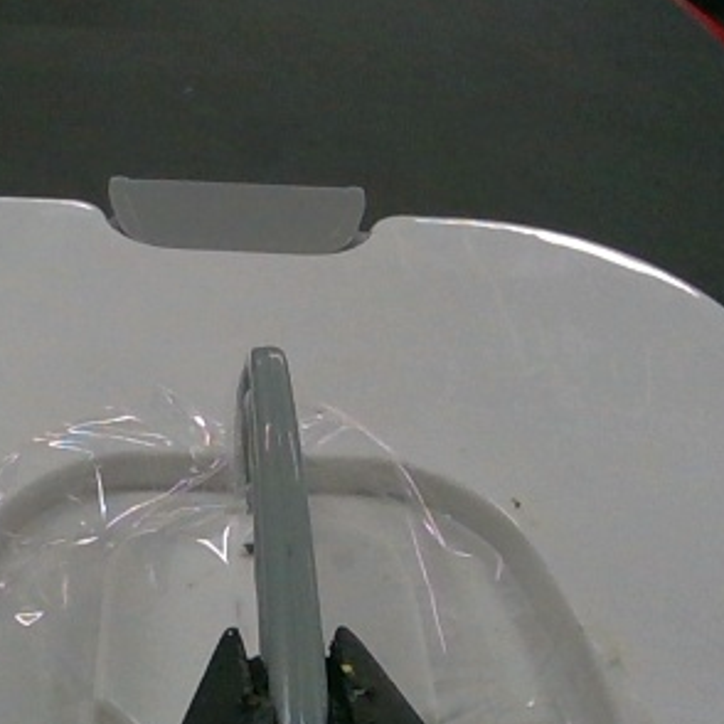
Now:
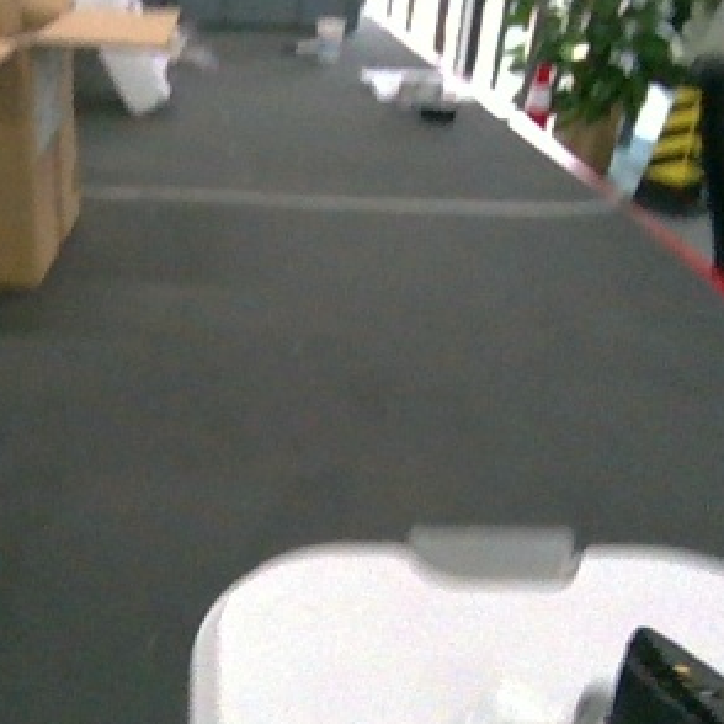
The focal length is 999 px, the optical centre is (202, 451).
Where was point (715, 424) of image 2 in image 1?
[687, 178]
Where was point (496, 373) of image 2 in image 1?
[427, 120]
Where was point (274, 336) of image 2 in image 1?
[164, 78]
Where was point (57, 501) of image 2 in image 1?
out of view
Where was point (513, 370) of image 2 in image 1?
[449, 118]
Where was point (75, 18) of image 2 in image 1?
out of view
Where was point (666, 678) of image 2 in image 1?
on the gripper
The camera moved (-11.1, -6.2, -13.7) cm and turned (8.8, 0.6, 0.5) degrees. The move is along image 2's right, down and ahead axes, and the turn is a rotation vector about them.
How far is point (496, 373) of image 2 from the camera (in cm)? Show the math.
Same point in image 1: (427, 120)
Lens distortion: small
Corrected for the turn = (427, 120) rotated by (-8.8, -0.6, -0.5) degrees = (406, 282)
Shift in y = 282 − 373 = -91 px
Pixels from centre = 282 − 451 = -169 px
Depth = (focal length × move down − pixels from centre × move ahead) / shift = (999 × (-6.2) − (-169) × (-13.7)) / (-91) = (-6193.8 − 2315.3) / (-91) = -8509.1 / (-91) = 93.5 cm
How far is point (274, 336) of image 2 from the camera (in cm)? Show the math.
Same point in image 1: (164, 78)
Lens distortion: small
Corrected for the turn = (164, 78) rotated by (-8.8, -0.6, -0.5) degrees = (153, 245)
Shift in x = 153 − 274 = -121 px
Pixels from centre = 153 − 202 = -49 px
Depth = (focal length × move right − pixels from centre × move ahead) / shift = (999 × (-11.1) − (-49) × (-13.7)) / (-121) = (-11088.9 − 671.3) / (-121) = -11760.2 / (-121) = 97.2 cm
